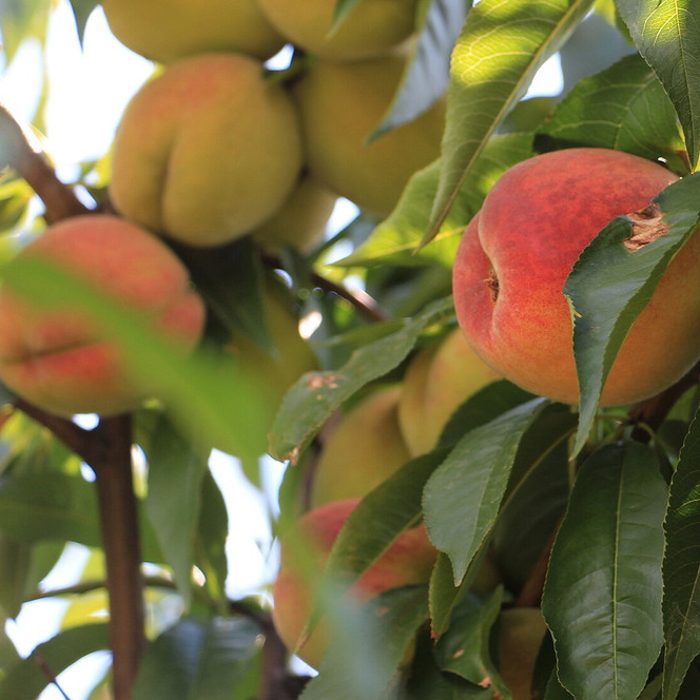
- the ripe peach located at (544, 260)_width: 8 centimetres
